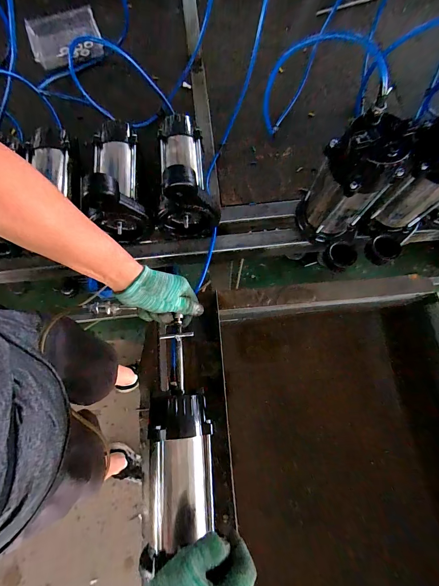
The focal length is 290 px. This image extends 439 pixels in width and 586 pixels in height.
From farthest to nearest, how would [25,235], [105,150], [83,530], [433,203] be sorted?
[83,530], [105,150], [433,203], [25,235]

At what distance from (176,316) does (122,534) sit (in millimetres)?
1117

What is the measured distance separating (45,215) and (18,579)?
1.549m

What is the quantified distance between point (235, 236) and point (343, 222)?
0.677 ft

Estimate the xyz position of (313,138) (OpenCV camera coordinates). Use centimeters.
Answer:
(21.4, -35.3, 65.2)

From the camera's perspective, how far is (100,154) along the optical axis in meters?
0.577

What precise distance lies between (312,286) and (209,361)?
246mm

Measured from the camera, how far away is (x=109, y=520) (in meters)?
1.106

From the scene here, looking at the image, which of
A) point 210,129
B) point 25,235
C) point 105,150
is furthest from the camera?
point 210,129

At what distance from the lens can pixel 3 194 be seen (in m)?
0.311

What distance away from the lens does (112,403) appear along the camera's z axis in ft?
4.016

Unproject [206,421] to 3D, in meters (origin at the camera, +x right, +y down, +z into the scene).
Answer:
(-0.019, 0.191, 0.425)

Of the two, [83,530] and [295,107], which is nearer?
[295,107]

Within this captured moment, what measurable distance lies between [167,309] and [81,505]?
1.140 m

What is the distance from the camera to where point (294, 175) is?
0.631 m

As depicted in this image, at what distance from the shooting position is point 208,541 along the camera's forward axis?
1.007 feet

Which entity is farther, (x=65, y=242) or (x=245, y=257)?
(x=245, y=257)

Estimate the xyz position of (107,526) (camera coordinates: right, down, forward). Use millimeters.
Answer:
(-430, 897, 1099)

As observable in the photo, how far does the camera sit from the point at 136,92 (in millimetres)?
782

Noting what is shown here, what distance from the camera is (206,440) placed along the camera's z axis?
41.5 cm

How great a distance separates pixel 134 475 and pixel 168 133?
113.2cm

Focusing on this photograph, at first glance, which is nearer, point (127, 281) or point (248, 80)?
point (127, 281)

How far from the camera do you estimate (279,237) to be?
1.933 feet
